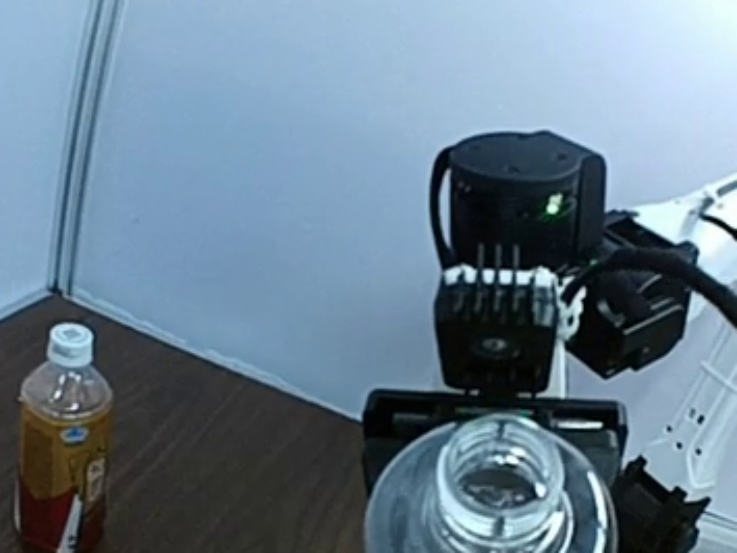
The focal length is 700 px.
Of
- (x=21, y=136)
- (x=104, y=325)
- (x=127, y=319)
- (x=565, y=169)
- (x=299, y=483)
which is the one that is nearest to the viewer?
(x=565, y=169)

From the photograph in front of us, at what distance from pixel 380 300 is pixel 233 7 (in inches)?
15.21

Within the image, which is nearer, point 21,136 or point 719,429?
point 719,429

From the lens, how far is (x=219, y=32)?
78.0 cm

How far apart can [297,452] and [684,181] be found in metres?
0.497

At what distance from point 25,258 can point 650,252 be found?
2.524ft

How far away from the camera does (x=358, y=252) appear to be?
80.4 cm

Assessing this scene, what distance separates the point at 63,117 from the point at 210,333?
339 millimetres

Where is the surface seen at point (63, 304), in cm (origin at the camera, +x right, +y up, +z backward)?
(-39.5, -3.3, -84.5)

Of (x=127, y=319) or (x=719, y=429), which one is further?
(x=127, y=319)

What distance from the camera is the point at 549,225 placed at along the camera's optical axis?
27.8cm

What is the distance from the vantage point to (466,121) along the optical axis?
2.407ft

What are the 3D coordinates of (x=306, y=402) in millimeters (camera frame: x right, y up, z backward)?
(-73, -146, -802)

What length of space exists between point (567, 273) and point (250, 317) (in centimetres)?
61.0

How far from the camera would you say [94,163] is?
34.29 inches

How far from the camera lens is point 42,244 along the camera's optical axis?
85.9 centimetres

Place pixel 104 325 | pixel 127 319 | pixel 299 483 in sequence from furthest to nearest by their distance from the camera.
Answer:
pixel 127 319, pixel 104 325, pixel 299 483

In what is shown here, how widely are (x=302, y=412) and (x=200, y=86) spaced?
40.3 cm

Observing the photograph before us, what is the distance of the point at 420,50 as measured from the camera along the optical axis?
2.387 feet

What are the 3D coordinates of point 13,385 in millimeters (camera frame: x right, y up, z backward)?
(-373, -110, -662)

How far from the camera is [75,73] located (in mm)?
808

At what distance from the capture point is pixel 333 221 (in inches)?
31.59
